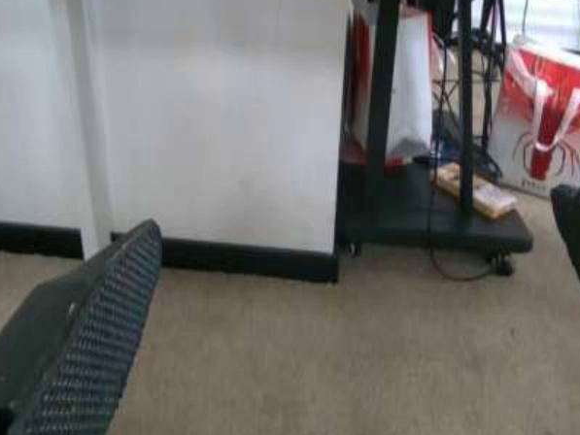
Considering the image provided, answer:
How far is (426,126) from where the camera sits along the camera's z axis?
1.05 metres

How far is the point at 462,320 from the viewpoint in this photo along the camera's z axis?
0.87 meters

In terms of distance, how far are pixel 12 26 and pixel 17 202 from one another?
10.18 inches

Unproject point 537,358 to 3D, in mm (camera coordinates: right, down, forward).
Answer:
(428, 183, 800)

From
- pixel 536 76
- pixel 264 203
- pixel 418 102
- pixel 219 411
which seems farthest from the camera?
pixel 536 76

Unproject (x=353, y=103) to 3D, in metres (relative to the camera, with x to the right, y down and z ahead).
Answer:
(0.154, -0.203, 1.115)

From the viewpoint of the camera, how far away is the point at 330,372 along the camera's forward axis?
30.01 inches

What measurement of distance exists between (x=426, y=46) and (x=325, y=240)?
40.4 centimetres

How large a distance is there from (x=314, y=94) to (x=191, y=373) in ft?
1.30

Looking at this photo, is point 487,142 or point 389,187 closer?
point 389,187

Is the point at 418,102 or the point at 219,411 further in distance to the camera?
the point at 418,102

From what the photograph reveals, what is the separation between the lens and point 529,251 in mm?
1050

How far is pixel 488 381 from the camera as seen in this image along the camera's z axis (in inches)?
29.85

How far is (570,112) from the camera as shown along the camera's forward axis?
1.15m

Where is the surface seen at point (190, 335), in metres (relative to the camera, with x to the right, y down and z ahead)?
(-0.163, 0.148, 0.813)

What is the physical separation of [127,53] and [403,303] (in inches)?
23.72

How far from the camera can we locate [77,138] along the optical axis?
770mm

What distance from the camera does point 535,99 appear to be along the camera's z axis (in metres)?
1.19

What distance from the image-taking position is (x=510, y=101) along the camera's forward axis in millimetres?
1235

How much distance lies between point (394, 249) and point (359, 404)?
37.9 cm

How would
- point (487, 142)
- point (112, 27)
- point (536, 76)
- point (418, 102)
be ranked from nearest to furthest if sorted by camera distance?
point (112, 27)
point (418, 102)
point (536, 76)
point (487, 142)

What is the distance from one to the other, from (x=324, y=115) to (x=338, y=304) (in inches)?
10.43

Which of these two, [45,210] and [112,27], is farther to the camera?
[45,210]
